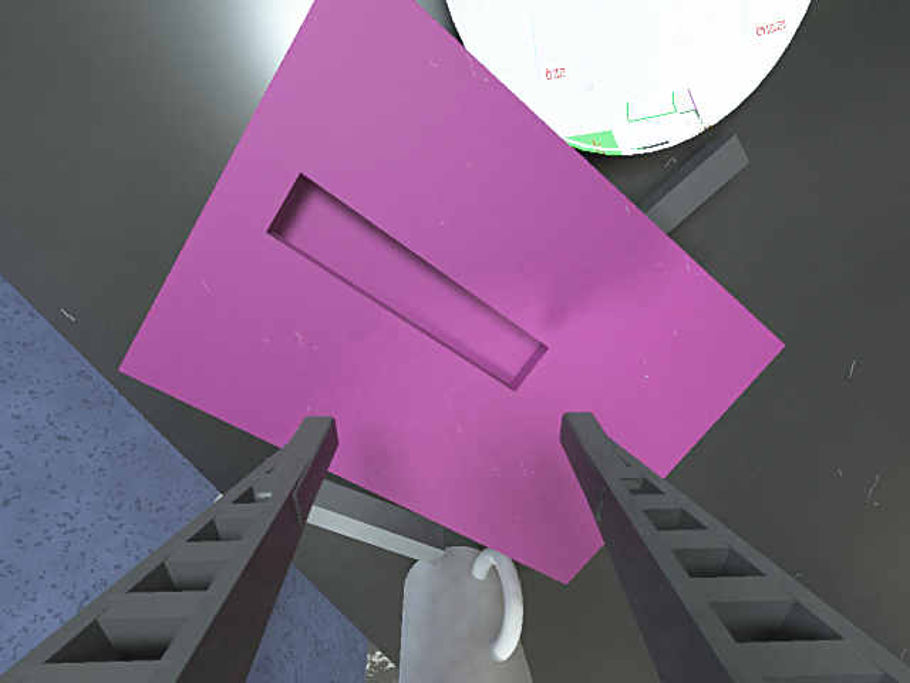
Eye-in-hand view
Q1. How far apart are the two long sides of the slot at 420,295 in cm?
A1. 2.2 cm

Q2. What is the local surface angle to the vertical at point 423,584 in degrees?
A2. 3°

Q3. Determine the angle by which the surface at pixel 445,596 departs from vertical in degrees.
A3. 2°

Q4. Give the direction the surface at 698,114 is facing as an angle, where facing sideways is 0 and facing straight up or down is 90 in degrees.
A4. 56°

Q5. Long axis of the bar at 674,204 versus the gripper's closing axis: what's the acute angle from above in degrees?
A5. 41°

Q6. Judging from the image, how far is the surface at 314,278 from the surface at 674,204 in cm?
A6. 17.8 cm

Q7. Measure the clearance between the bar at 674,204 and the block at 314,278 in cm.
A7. 1.2 cm

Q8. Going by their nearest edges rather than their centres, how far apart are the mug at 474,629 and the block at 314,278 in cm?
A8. 2.3 cm

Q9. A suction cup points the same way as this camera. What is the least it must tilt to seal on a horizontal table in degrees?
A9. 18°

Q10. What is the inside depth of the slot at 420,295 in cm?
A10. 0.8 cm

